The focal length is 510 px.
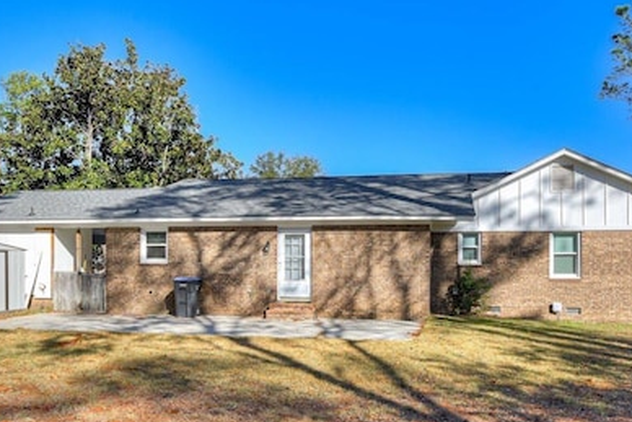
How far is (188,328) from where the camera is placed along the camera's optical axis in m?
11.4

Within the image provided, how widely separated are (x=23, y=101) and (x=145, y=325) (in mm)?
25299

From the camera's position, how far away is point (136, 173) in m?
30.2

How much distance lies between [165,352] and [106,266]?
6886mm

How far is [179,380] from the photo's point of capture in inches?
265

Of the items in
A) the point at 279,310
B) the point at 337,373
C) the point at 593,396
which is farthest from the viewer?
the point at 279,310

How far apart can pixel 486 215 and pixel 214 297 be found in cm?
814

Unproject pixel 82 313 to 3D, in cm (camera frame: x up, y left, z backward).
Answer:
(-291, 657, -1419)

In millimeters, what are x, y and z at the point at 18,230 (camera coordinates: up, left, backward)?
(-624, 8898, -15358)

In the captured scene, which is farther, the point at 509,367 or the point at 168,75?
the point at 168,75

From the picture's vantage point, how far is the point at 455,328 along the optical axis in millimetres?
11854

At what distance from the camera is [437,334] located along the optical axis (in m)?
10.7

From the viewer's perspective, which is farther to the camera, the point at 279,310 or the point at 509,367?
the point at 279,310

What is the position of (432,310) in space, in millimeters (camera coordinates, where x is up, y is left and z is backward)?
(-2995, -3476, -15074)

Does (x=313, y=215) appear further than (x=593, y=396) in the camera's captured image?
Yes

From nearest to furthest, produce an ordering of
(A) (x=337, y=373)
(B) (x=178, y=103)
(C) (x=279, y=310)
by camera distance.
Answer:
(A) (x=337, y=373) → (C) (x=279, y=310) → (B) (x=178, y=103)

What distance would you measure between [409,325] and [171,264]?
6726 millimetres

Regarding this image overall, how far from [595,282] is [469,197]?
13.7ft

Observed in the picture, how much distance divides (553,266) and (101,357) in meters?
12.1

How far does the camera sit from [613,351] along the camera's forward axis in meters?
9.16

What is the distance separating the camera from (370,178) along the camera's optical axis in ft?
60.6

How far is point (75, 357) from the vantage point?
8175mm

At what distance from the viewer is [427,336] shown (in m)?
10.4
